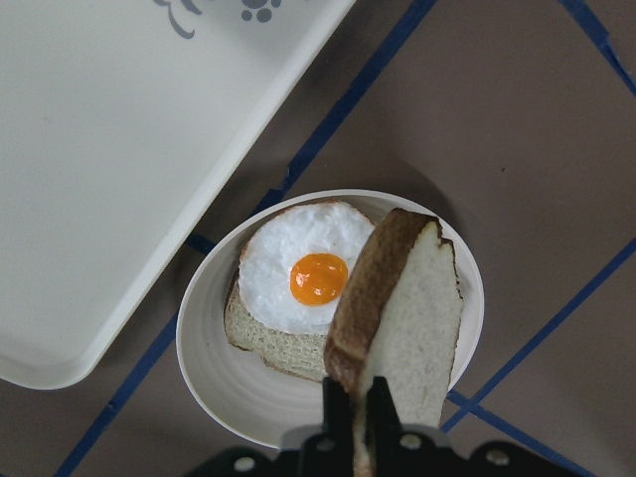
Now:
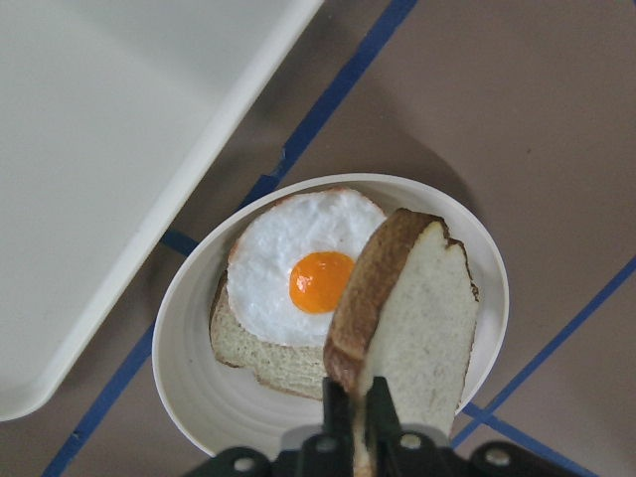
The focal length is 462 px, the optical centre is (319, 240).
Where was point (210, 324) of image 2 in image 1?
[224, 313]
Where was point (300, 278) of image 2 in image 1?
[299, 275]
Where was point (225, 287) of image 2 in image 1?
[237, 282]
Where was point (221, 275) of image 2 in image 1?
[234, 272]
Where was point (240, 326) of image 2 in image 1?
[250, 315]
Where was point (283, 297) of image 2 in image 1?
[285, 291]
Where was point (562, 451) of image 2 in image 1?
[547, 444]
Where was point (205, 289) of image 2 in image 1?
[221, 283]
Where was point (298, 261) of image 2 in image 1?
[297, 261]
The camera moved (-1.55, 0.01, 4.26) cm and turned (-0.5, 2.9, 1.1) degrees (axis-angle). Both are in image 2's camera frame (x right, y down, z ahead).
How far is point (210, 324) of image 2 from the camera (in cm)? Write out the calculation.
Same point in image 1: (224, 313)
Lens distortion: small
Corrected for the turn = (224, 313) rotated by (0.5, -2.9, -1.1) degrees = (201, 312)
Parallax in y = 312 - 324 = -12 px
Pixels from centre = 312 - 240 = 72 px
Depth = (focal length · move down - pixels from centre · move ahead) / parallax = (462 · 0.01 - 72 · 4.26) / (-12) = (4.62 - 306.72) / (-12) = -302.1 / (-12) = 25.2 cm
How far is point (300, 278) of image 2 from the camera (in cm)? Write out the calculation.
Same point in image 1: (299, 275)
Lens distortion: small
Corrected for the turn = (299, 275) rotated by (0.5, -2.9, -1.1) degrees = (276, 272)
Parallax in x = 276 - 300 = -24 px
Pixels from centre = 276 - 319 = -43 px
Depth = (focal length · move right - pixels from centre · move ahead) / parallax = (462 · (-1.55) - (-43) · 4.26) / (-24) = (-716.1 - (-183.18)) / (-24) = -532.92 / (-24) = 22.2 cm
